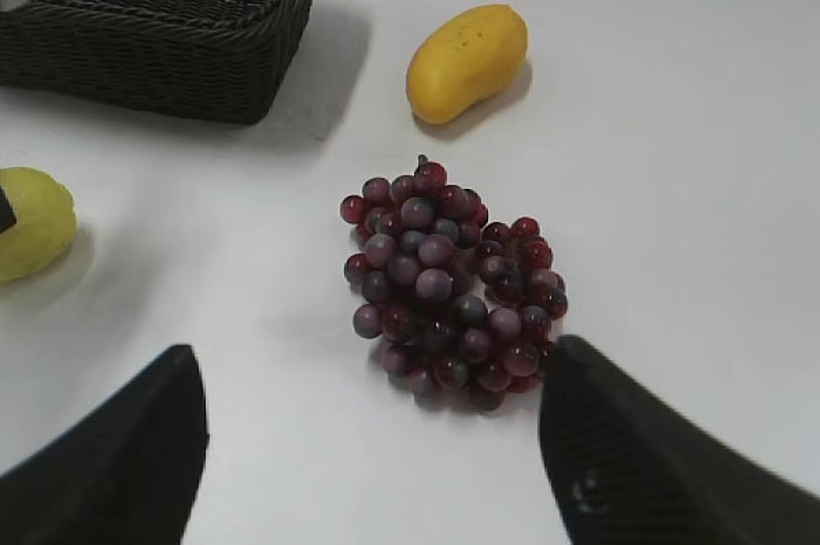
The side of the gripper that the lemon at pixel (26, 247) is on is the left.
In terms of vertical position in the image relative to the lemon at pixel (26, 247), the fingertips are further down.
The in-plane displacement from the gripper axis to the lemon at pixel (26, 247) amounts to 195 mm left and 82 mm down.
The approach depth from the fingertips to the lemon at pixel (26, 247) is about 260 mm.
